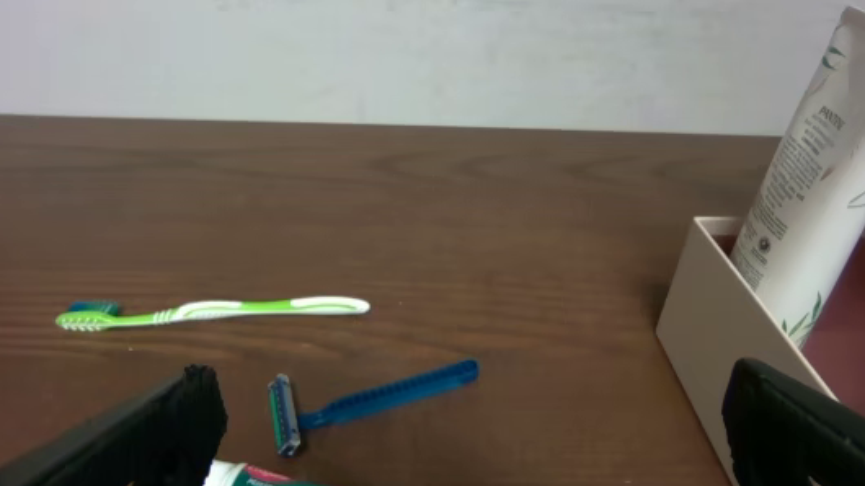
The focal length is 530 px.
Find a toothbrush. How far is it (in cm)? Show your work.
Pixel: (88, 315)
Opposite edges: (57, 317), (367, 310)
Size in the image = sqrt((367 - 57)**2 + (317 - 310)**2) = 310 px
Physical size ~ 19.2 cm
Distance = focal length * physical size / size in the image = 530 * 19.2 / 310 = 32.8 cm
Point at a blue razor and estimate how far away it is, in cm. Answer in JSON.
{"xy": [364, 403], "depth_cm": 28.9}
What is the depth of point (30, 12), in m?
0.532
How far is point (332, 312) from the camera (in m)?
0.349
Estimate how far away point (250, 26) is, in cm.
55.3
